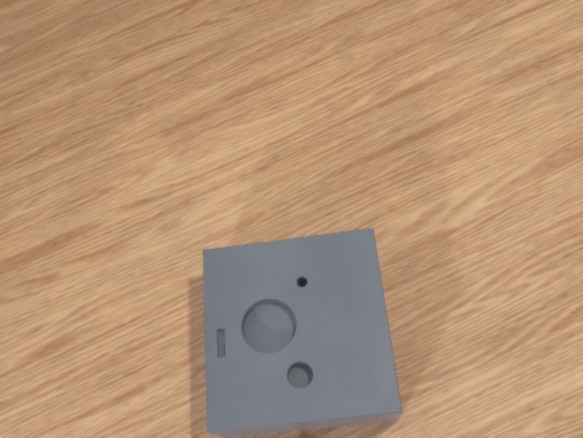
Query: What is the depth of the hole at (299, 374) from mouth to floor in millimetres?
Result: about 9 mm
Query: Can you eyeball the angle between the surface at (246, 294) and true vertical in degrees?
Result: about 90°
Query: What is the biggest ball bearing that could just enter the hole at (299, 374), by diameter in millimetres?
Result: about 16 mm
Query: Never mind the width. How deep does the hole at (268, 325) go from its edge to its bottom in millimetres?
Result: about 8 mm
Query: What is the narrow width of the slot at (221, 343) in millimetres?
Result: about 5 mm
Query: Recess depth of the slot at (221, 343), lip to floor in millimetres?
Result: about 3 mm
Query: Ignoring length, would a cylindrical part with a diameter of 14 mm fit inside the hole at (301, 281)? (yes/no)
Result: no
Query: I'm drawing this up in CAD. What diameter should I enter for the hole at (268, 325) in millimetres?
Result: about 34 mm
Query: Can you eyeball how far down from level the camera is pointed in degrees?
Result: about 65°
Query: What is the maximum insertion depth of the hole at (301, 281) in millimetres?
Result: about 13 mm
